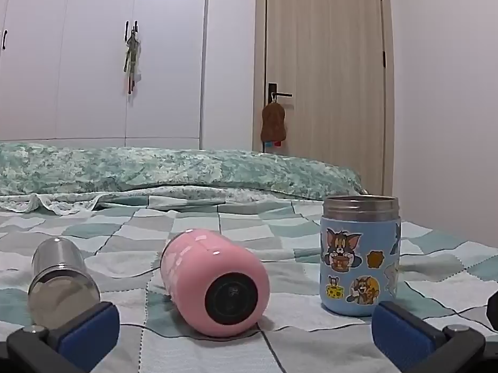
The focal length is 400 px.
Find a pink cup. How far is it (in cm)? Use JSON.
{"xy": [216, 285], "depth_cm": 30.8}
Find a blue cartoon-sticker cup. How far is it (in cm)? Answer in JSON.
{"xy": [359, 258], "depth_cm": 35.2}
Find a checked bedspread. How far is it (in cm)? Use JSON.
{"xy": [194, 367], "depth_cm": 26.3}
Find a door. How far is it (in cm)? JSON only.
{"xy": [326, 64], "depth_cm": 230.7}
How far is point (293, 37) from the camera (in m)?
2.25
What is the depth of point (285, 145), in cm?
232.3
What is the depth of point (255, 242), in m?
0.69
